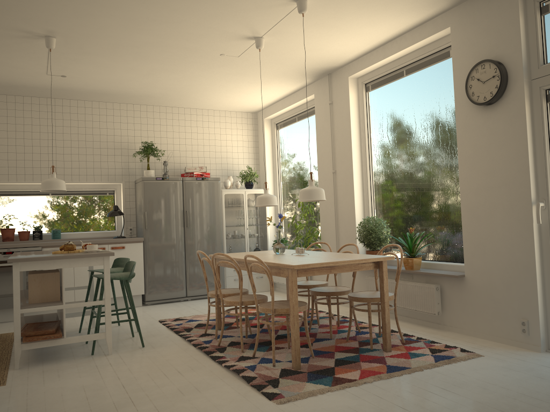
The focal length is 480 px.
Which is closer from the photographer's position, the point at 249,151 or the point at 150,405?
the point at 150,405

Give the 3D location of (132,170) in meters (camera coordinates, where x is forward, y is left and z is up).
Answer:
(6.98, 2.08, 0.47)

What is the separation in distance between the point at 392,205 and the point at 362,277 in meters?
0.91

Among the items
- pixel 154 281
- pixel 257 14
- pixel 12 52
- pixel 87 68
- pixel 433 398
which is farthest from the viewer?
pixel 154 281

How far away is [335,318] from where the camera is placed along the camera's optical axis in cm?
505

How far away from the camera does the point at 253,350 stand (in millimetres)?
3916

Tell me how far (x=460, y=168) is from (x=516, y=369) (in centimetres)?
175

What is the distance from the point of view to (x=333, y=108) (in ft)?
19.5

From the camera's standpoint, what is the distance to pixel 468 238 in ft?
13.6

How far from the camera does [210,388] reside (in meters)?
3.09

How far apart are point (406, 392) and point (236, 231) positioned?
4575 mm

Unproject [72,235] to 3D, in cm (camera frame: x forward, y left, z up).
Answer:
(669, 285, -47)

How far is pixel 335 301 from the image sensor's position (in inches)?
236

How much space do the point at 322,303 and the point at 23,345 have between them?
2.47 metres

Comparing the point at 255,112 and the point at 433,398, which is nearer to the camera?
the point at 433,398

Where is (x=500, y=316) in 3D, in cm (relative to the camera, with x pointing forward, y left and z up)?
(387, -183, -93)

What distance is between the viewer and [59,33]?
14.5ft

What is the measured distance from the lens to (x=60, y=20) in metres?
4.15

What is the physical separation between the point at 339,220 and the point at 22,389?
149 inches

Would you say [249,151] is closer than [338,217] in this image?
No

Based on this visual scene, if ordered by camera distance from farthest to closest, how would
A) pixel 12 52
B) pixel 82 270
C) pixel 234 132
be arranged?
pixel 234 132 > pixel 82 270 > pixel 12 52

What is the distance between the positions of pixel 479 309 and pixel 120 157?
515 cm

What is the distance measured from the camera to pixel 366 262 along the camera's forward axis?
3727mm
